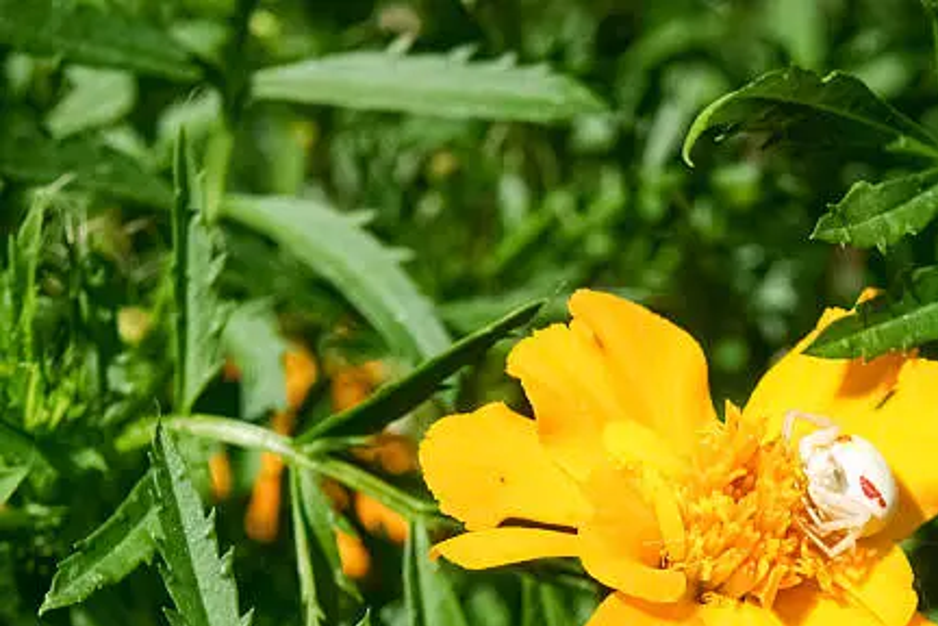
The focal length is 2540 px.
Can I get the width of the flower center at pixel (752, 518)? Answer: 1.2 cm
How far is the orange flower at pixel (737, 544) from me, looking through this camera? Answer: 17.6 cm
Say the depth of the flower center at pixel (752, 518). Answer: 17.7 cm
